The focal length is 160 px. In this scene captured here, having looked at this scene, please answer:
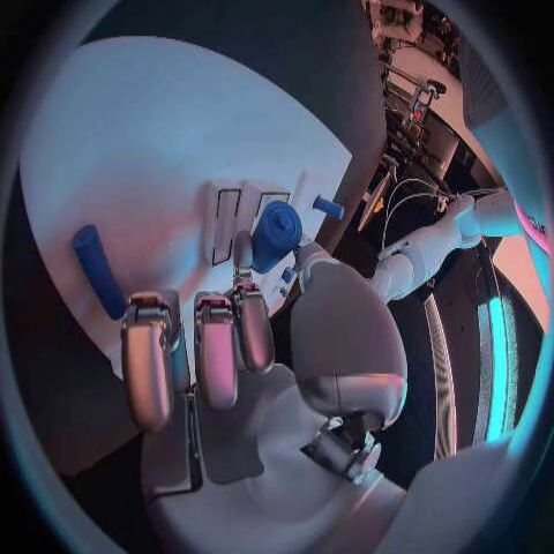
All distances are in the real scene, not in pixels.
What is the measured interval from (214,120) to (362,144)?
1.117 ft

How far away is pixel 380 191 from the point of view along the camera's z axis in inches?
48.17

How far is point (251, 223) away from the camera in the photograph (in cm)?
12.8

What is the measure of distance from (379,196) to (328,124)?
5.198ft

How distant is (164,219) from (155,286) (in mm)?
46

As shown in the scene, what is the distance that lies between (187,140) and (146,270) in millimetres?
75

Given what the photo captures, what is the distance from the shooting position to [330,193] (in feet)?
0.869

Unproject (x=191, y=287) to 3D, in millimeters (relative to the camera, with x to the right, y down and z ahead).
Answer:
(-78, 9, 134)

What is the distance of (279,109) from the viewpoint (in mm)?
95

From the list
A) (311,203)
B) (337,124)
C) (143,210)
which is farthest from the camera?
(311,203)

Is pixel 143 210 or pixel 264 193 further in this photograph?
pixel 264 193

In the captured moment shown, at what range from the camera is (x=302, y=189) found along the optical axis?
18.5cm

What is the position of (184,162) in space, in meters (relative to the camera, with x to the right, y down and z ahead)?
(-0.052, -0.054, 0.073)

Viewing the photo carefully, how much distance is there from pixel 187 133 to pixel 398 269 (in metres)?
0.405

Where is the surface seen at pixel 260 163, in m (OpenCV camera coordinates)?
(-0.011, -0.076, 0.116)

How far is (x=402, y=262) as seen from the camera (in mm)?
286

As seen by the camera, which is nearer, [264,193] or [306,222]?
[264,193]

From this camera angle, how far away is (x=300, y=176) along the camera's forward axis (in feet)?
0.545

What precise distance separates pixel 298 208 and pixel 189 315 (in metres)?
0.173

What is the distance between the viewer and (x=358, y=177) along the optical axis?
1.171ft

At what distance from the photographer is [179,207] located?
8.7cm

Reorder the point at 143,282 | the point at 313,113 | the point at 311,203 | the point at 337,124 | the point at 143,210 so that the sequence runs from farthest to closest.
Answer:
the point at 311,203 > the point at 337,124 > the point at 313,113 > the point at 143,282 > the point at 143,210
